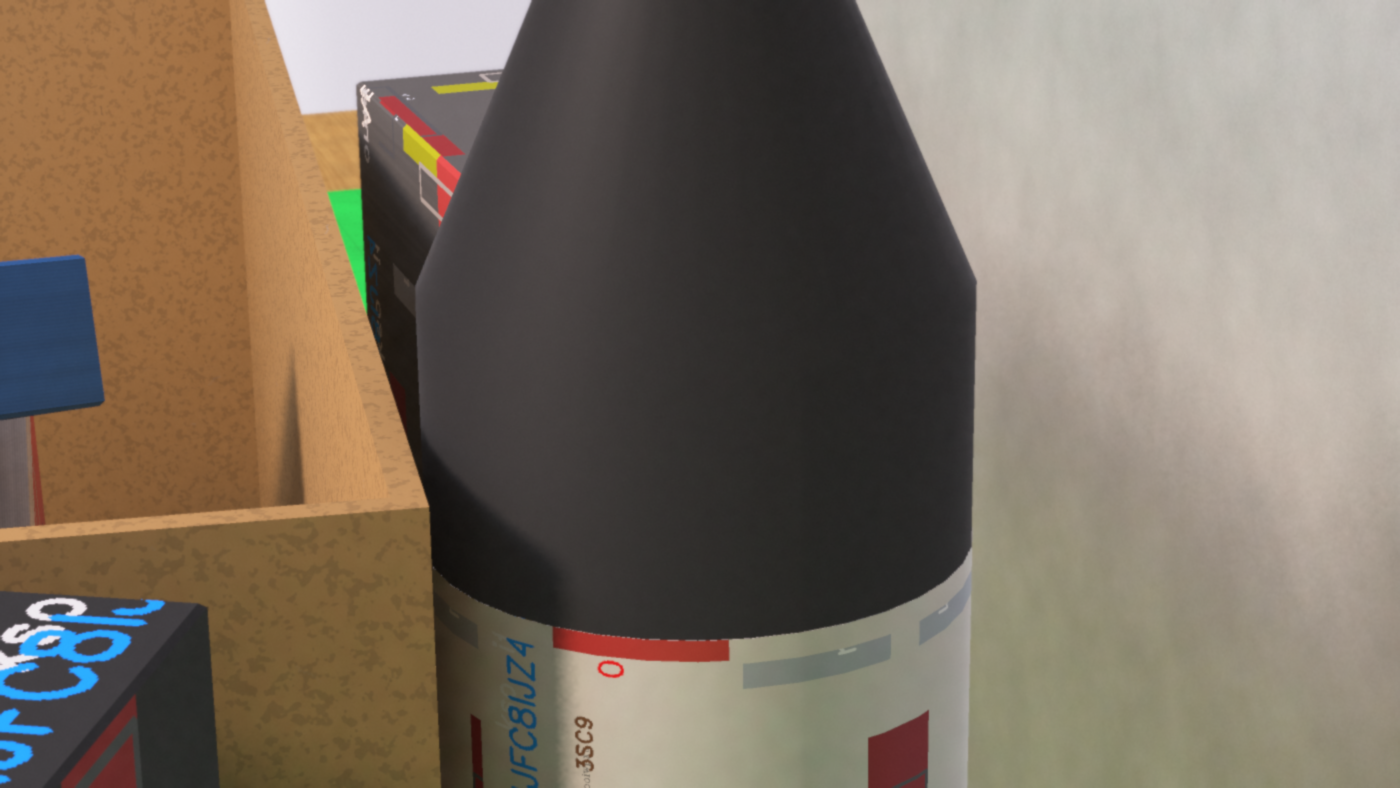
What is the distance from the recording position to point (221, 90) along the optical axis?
757 mm

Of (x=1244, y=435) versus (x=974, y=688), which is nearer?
(x=1244, y=435)

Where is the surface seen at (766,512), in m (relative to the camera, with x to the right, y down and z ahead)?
(0.008, 0.015, 0.384)

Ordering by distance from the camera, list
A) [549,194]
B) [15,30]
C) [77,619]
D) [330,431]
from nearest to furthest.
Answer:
[77,619] → [549,194] → [330,431] → [15,30]

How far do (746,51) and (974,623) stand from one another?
733 millimetres

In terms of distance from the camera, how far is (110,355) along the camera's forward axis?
2.536 ft

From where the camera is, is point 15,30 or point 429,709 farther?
point 15,30

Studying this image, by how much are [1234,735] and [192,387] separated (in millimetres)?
331

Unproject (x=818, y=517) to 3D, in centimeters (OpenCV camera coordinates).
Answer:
(1.5, 1.6, 38.7)

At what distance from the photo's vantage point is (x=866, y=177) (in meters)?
0.388

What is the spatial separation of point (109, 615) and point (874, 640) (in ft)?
0.343

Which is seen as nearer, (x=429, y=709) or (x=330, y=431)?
(x=429, y=709)

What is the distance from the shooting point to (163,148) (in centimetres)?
75.9

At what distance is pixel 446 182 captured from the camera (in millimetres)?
528

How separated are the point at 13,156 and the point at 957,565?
40.6 centimetres

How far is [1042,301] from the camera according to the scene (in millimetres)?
1006

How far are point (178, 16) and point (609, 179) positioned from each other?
392 millimetres

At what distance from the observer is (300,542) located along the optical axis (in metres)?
0.377

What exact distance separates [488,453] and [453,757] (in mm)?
49

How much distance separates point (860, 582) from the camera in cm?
39.3

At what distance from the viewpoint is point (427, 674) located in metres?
0.386

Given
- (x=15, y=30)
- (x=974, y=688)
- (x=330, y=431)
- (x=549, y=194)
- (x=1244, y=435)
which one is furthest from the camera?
(x=974, y=688)

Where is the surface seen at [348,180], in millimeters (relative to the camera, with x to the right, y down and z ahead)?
(-546, -331, 4733)
